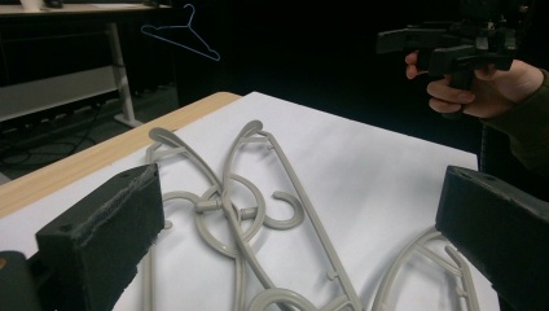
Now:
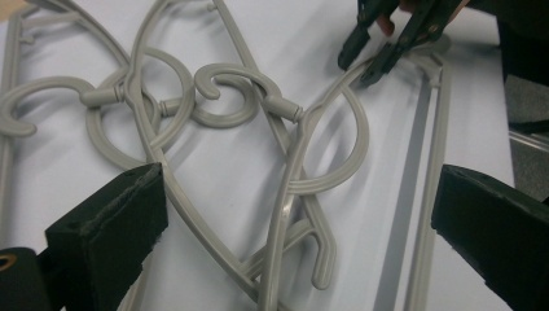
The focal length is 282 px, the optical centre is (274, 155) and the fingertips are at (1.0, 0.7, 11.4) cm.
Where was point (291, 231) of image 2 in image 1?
[333, 303]
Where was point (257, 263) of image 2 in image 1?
out of view
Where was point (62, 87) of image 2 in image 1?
[182, 198]
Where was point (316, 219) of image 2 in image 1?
[350, 295]
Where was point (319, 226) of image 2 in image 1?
[352, 299]
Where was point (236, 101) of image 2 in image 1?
[289, 211]
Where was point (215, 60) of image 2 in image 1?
[272, 181]
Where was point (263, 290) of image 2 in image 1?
out of view
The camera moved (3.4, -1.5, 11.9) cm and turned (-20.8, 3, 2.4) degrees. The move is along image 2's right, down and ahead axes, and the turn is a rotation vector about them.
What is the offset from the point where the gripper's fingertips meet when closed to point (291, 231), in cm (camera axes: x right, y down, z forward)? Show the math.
Match in image 1: (333, 303)
Lens distortion: small
Corrected for the turn = (333, 303) rotated by (20.8, -3, -2.4) degrees = (316, 186)
Parallax in y = 186 - 231 = -45 px
Pixels from centre = 186 - 155 = 31 px
Depth = (focal length × move down - pixels from centre × move ahead) / parallax = (282 × (-1.5) - 31 × 11.9) / (-45) = (-423 - 368.9) / (-45) = -791.9 / (-45) = 17.6 cm
Right of the camera = (x - centre x) × depth / focal length = (291 - 274) × 17.6 / 282 = 1.1 cm
Down from the camera = (y - centre y) × depth / focal length = (231 - 155) × 17.6 / 282 = 4.7 cm
From the fingertips = (right, down, depth) - fingertips = (1.1, 4.7, 17.6) - (1.0, 0.7, 11.4) = (0.1, 4.0, 6.2) cm
If I closed now, would that point be between the fingertips? no
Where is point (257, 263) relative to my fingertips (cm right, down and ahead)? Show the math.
Match in image 1: out of view, so can't triangulate
Depth by eye ≈ 15.5 cm
Right of the camera = (x - centre x) × depth / focal length = (257 - 274) × 15.5 / 282 = -0.9 cm
Down from the camera = (y - centre y) × depth / focal length = (263 - 155) × 15.5 / 282 = 5.9 cm
From the fingertips = (right, down, depth) - fingertips = (-0.9, 5.9, 15.5) - (1.0, 0.7, 11.4) = (-1.9, 5.2, 4.1) cm
If I closed now, would that point be between the fingertips? no
